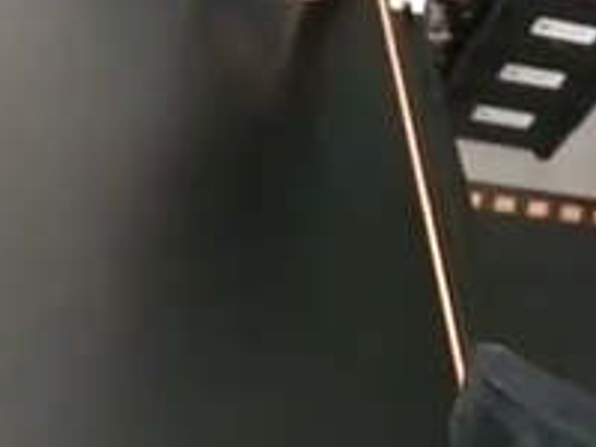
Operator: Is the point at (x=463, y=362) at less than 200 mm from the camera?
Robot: No.
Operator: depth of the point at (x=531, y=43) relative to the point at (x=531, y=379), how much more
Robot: 653 mm.
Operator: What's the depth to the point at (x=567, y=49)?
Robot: 762 mm.
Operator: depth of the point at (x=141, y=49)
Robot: 468 mm.
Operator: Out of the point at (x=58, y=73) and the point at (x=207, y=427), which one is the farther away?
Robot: The point at (x=58, y=73).
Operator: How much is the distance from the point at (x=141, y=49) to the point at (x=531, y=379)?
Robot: 395 mm.
